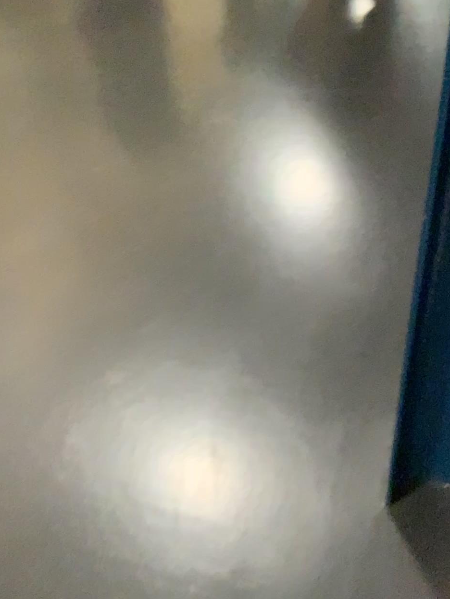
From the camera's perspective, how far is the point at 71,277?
1.95 meters

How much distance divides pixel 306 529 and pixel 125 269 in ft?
2.79

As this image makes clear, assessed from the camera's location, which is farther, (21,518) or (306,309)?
(306,309)

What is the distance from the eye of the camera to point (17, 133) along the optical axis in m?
2.48

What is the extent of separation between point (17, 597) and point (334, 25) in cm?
227

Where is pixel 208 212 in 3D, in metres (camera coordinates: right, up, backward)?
(-0.05, 0.24, -2.10)

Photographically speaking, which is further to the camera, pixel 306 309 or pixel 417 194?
pixel 417 194

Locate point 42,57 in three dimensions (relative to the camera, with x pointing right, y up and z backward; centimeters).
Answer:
(-68, 90, -286)

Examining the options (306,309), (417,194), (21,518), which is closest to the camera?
(21,518)

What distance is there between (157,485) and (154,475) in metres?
0.03

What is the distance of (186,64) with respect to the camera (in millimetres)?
2723

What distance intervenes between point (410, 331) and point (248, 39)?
1.95 meters

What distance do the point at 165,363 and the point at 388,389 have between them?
0.49 meters

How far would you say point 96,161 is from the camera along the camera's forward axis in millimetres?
2322

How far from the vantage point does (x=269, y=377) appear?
5.44 ft

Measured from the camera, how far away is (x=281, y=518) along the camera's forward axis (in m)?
1.41

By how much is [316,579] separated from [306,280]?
0.77 m

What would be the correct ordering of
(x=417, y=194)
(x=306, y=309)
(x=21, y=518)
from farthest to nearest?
1. (x=417, y=194)
2. (x=306, y=309)
3. (x=21, y=518)

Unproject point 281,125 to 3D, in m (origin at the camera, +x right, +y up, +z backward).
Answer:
(0.17, 0.53, -2.38)

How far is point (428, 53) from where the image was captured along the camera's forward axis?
8.78 ft

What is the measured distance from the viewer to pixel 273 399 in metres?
1.62

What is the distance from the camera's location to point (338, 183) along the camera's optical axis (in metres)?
2.15
